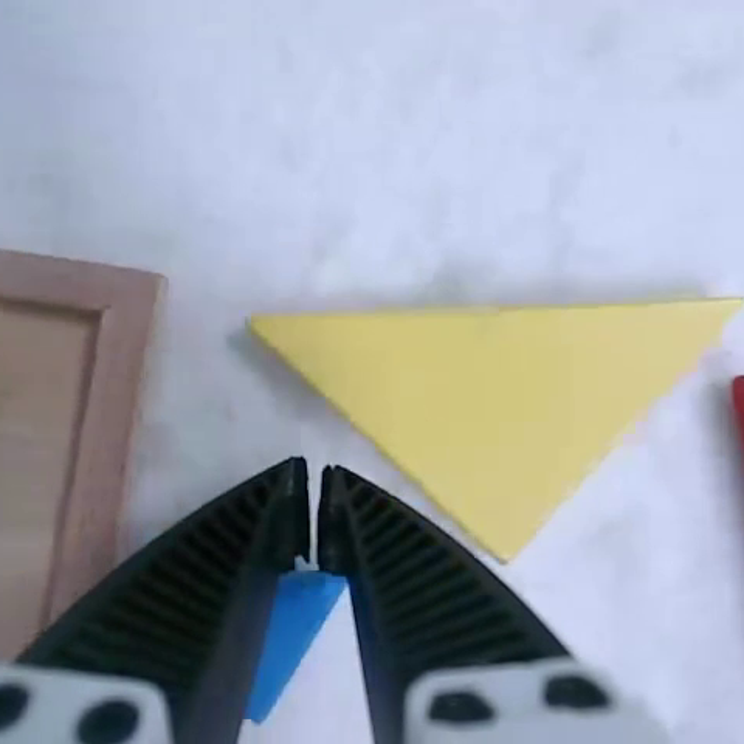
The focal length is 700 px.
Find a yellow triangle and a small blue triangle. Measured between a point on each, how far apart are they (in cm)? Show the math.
Yellow triangle: pixel (496, 403), depth ≈ 13.9 cm
Small blue triangle: pixel (310, 595), depth ≈ 13.8 cm
Offset in the image plane ≈ 5.2 cm
Depth offset = 13.9 − 13.8 = 0.1 cm
Total distance = √(offset in the image plane² + depth offset²) = √(5.2² + 0.1²) = 5.2 cm
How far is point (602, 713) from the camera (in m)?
0.07
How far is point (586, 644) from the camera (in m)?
0.14
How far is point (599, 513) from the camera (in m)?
0.14
